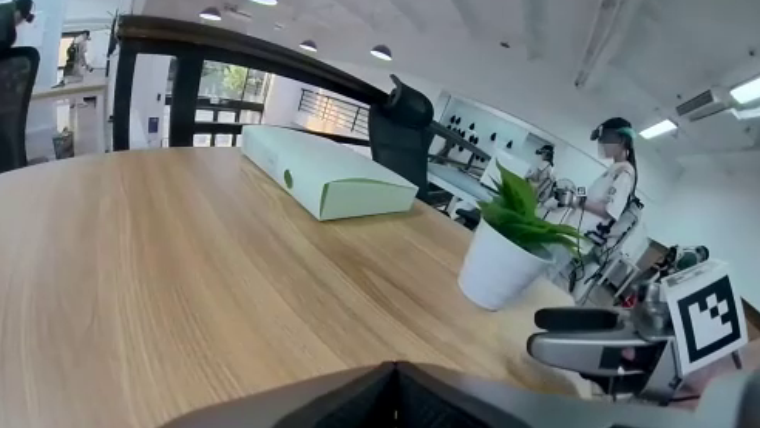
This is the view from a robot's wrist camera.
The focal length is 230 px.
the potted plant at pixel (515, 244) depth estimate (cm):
23.5
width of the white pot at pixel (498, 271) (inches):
3.3
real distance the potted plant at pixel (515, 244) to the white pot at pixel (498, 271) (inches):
1.5
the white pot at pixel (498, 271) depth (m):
0.255
